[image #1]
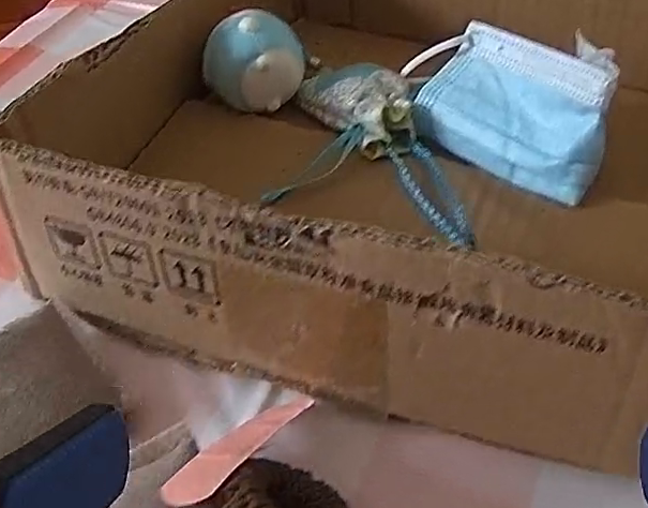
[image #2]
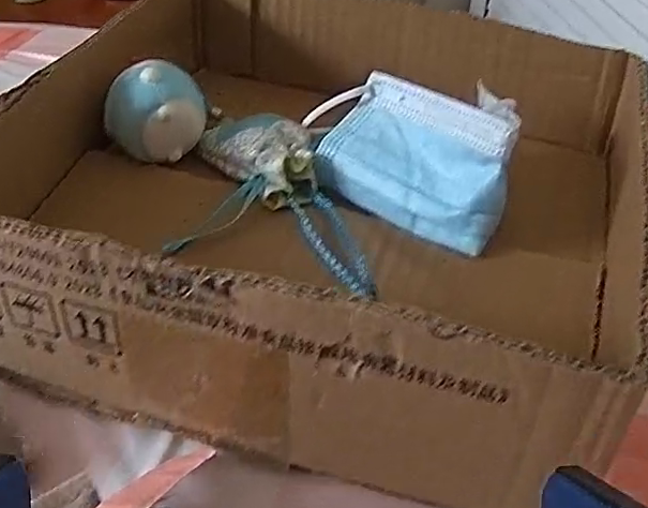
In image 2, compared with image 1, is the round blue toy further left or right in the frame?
left
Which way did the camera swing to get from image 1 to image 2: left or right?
right
